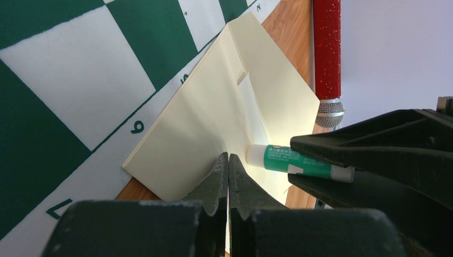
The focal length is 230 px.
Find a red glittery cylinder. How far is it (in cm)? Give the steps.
Pixel: (329, 77)
Edges: (314, 49), (339, 49)
Span in the image = 339 - 314 = 25 px
Actual span ≈ 3.8 cm
Depth = focal length · actual span / span in the image = 230 · 3.8 / 25 = 35.0 cm
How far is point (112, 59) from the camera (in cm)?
8.4
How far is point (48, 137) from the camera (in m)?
0.07
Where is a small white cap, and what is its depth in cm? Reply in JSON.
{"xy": [342, 173], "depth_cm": 14.6}
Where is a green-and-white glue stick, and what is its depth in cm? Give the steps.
Pixel: (275, 158)
Edges: (246, 153), (353, 171)
Span in the image = √((353 - 246)² + (171 - 153)²) = 109 px
Actual span ≈ 7.6 cm
Depth = focal length · actual span / span in the image = 230 · 7.6 / 109 = 16.0 cm
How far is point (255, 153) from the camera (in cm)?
17.9
